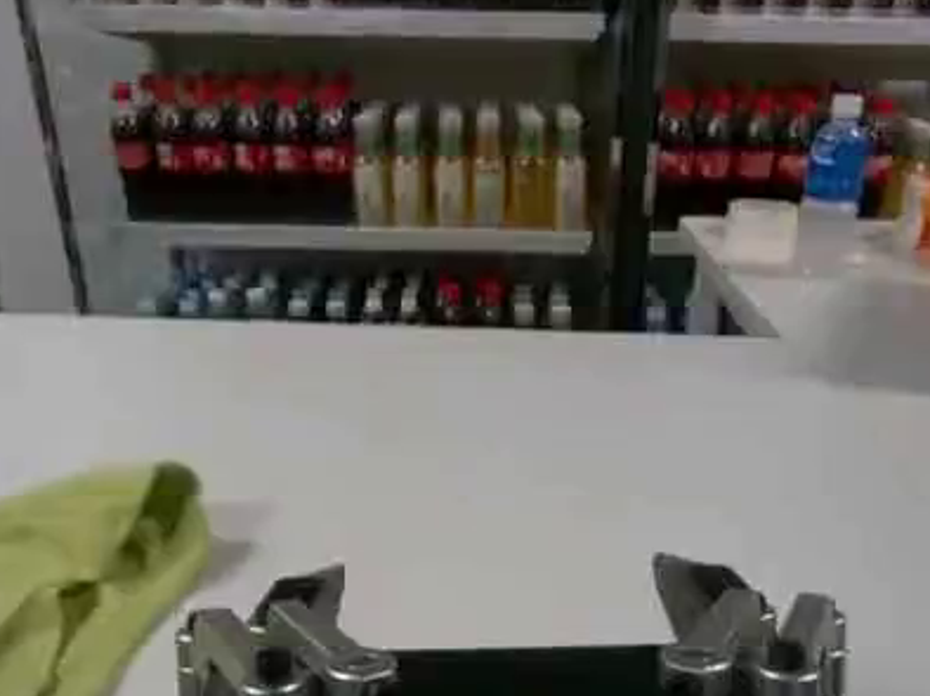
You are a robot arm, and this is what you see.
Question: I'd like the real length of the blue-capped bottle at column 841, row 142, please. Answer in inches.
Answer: 4.9 in

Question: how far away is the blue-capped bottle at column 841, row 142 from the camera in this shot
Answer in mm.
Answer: 880 mm

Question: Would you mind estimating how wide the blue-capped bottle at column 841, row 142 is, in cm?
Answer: 6.5 cm

